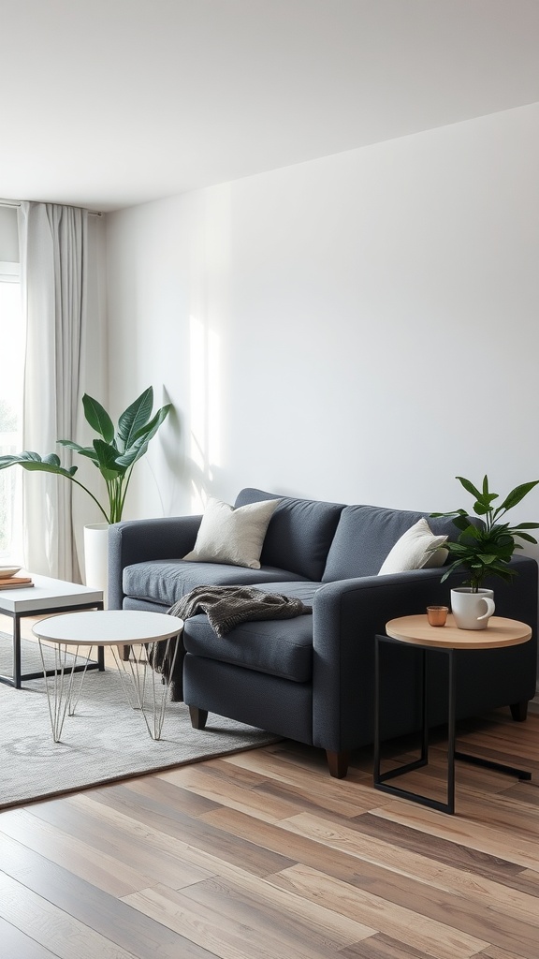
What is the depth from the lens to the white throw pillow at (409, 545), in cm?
387.3
